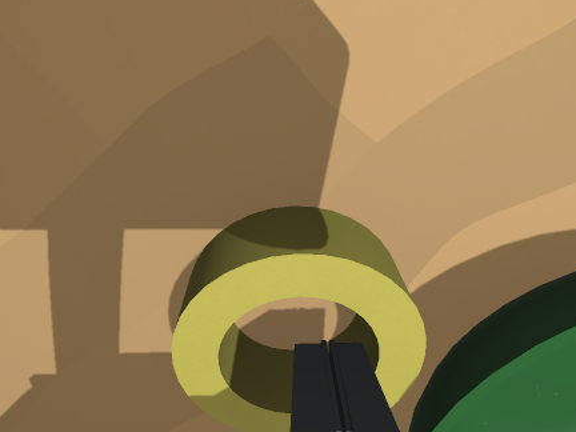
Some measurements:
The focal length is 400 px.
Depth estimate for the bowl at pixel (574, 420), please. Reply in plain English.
From the viewpoint of this photo, the bowl at pixel (574, 420) is 11.4cm away.
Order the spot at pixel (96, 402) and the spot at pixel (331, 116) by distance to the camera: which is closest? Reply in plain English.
In the depth comparison of the spot at pixel (96, 402) and the spot at pixel (331, 116), the closer one is the spot at pixel (331, 116).
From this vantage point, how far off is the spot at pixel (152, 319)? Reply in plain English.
The z-distance from the camera to the spot at pixel (152, 319) is 9.7cm.
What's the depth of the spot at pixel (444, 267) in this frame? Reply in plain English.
The spot at pixel (444, 267) has a depth from the camera of 9.3cm.
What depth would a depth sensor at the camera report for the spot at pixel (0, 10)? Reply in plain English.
The depth of the spot at pixel (0, 10) is 6.7cm.
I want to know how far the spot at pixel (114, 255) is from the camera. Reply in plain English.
In camera coordinates, the spot at pixel (114, 255) has a depth of 8.8cm.
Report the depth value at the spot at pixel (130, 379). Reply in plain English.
The range from the camera to the spot at pixel (130, 379) is 10.5cm.
